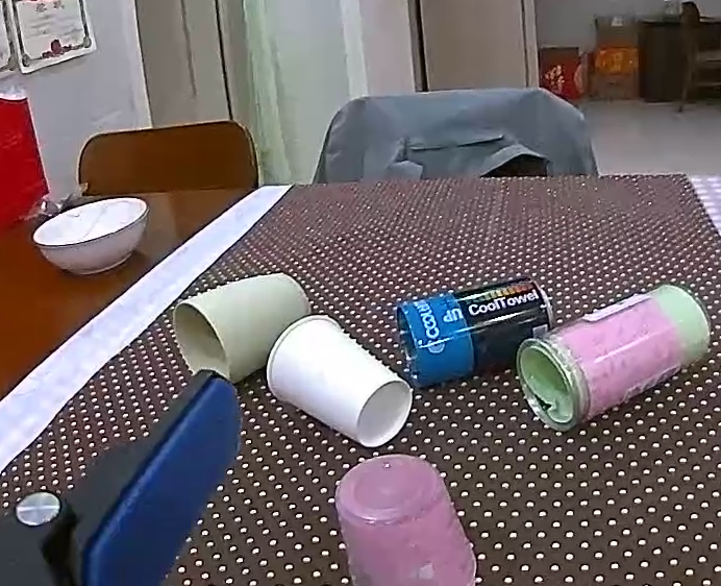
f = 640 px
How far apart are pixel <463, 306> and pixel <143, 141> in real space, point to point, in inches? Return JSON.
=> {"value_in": 38.4}
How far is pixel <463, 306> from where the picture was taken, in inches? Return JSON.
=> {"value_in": 18.6}
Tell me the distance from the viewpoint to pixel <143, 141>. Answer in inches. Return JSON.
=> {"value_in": 48.7}
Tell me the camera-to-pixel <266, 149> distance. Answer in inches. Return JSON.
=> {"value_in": 103.9}
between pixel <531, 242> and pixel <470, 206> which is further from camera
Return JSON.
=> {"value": "pixel <470, 206>"}
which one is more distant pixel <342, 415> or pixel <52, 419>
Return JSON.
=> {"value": "pixel <52, 419>"}
